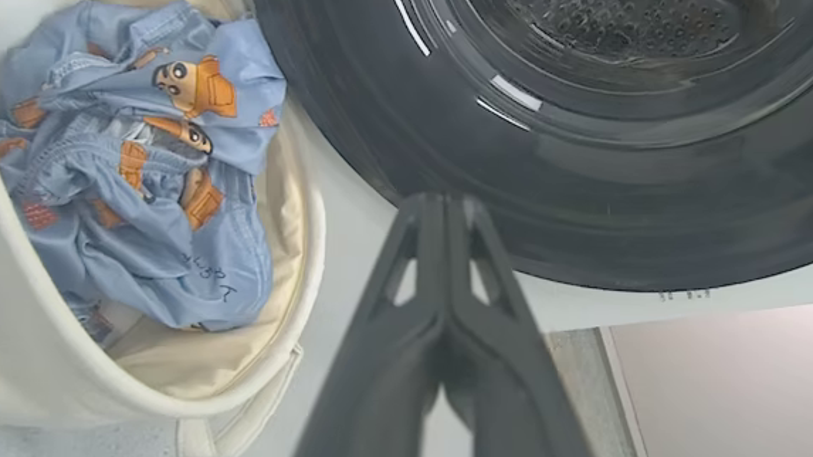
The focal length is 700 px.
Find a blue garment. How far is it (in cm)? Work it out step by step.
Position in the image: (142, 88)
Edges: (122, 302), (142, 9)
Size in the image = sqrt((142 - 122)^2 + (302 - 9)^2) = 294 px
Real size ≈ 17.0 cm
Depth = focal length * real size / size in the image = 700 * 17.0 / 294 = 40.5 cm
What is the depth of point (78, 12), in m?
0.400
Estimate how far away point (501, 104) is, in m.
0.493
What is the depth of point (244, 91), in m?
0.406
